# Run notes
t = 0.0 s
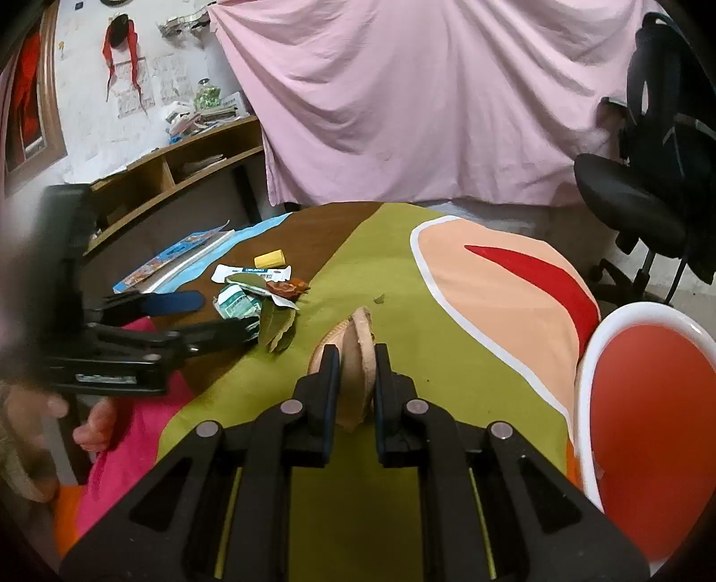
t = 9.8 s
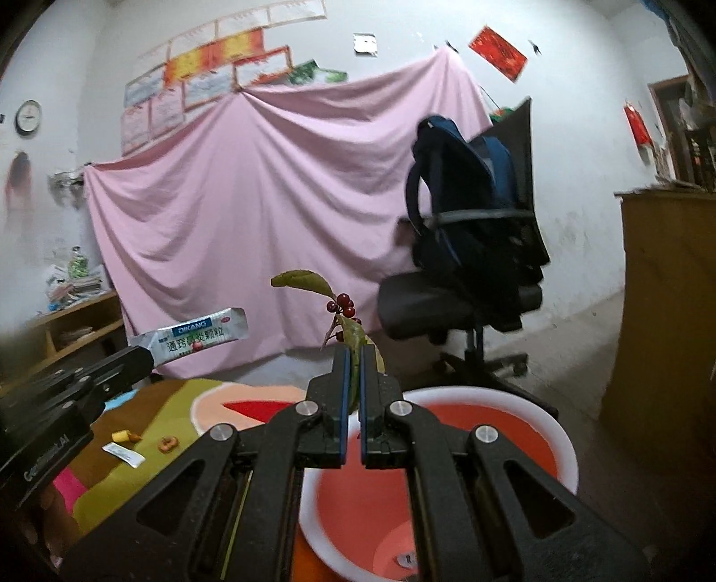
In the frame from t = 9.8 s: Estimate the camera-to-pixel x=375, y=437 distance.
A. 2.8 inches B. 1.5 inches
A. 2.8 inches
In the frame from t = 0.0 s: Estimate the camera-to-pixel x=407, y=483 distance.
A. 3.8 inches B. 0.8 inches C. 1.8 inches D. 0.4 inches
A. 3.8 inches
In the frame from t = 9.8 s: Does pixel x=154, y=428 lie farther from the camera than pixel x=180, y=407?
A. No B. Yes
A. No
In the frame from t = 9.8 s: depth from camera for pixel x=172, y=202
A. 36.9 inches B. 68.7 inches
A. 36.9 inches
